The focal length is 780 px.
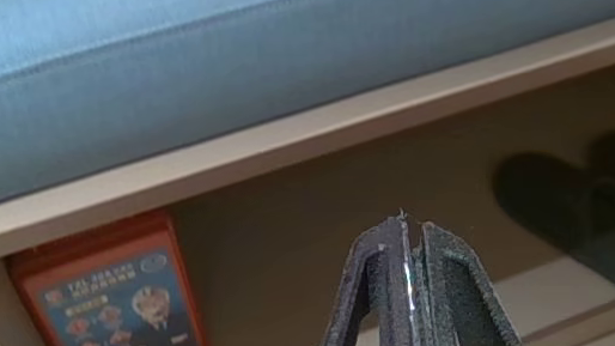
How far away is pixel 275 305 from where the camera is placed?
2.713 ft

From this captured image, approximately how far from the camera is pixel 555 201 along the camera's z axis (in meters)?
0.887

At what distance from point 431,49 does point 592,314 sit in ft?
1.404

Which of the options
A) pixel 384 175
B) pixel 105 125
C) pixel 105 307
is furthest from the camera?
pixel 384 175

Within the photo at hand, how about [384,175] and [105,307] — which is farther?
[384,175]

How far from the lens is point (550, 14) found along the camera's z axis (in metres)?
0.546

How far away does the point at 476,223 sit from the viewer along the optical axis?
0.893m

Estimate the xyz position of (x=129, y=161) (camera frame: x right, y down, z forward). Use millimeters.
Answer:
(-108, -6, 489)

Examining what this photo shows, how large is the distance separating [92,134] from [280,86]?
116mm

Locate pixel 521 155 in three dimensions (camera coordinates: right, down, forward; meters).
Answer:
(0.264, -0.021, 0.961)

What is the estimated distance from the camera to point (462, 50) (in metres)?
0.535

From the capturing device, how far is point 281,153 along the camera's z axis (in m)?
0.502

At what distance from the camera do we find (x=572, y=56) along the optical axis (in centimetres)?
54.8

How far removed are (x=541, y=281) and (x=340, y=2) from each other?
47.3 cm

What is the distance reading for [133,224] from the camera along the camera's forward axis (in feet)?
2.176

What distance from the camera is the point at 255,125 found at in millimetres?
510

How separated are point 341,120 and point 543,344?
1.425 ft

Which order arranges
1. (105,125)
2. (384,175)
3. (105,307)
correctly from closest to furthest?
(105,125) → (105,307) → (384,175)

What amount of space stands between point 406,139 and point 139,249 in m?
0.440

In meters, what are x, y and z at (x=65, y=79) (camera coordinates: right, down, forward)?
(-0.131, -0.049, 0.443)

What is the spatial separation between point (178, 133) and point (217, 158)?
1.08 inches
